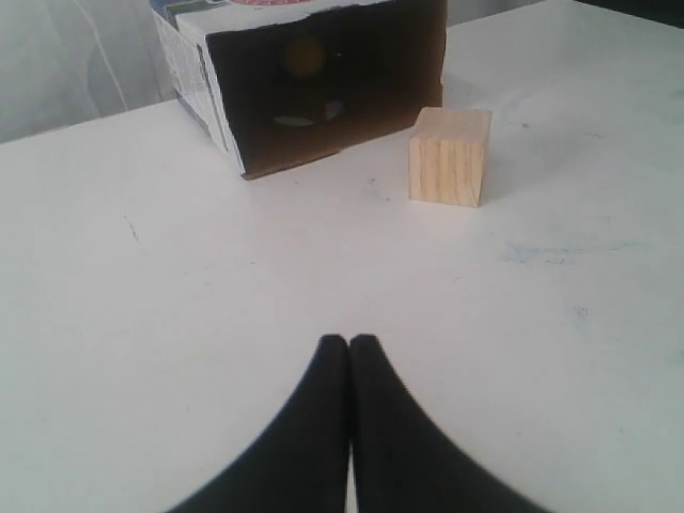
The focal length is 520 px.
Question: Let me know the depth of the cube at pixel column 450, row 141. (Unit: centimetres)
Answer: 41.4 cm

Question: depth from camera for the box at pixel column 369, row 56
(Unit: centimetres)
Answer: 50.2 cm

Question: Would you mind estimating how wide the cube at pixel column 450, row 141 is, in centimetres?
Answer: 5.9 cm

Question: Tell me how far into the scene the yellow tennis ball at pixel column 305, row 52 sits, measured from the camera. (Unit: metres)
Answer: 0.465 m

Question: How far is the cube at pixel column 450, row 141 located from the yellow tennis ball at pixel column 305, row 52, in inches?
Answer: 6.1 in

